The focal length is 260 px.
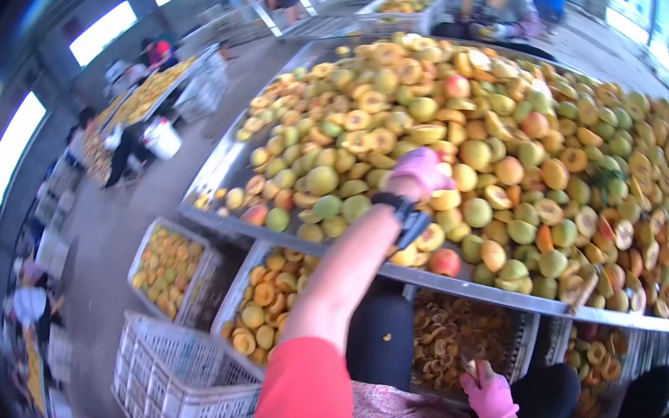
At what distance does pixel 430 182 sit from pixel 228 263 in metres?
0.86

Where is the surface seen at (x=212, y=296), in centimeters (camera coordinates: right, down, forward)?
(-48.2, 32.6, 86.9)

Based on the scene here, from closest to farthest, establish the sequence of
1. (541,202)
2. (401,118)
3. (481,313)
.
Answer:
(541,202), (401,118), (481,313)

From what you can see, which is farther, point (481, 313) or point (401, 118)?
point (481, 313)

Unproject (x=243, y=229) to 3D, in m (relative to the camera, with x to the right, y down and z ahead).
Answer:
(-0.221, 0.046, 0.590)

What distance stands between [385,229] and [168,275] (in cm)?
92.5

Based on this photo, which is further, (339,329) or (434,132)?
(434,132)

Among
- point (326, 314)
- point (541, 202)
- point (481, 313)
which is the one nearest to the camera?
point (326, 314)

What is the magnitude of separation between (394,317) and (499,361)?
1.420 feet

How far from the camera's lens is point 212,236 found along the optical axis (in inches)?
44.59

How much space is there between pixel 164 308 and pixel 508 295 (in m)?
1.08

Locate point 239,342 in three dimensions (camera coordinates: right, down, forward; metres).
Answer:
(-0.287, 0.379, 0.636)

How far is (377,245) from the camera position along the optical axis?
0.33 meters

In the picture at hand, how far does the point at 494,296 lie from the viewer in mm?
358

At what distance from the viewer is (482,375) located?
32.3 centimetres

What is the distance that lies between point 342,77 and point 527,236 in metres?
0.62

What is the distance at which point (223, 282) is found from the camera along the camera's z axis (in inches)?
35.91

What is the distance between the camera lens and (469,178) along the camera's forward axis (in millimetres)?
476

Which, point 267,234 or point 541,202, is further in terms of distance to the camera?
point 267,234

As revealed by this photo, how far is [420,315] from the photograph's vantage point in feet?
2.16

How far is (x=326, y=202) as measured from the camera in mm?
535

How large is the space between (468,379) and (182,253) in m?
1.03

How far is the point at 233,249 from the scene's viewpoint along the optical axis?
0.97 m
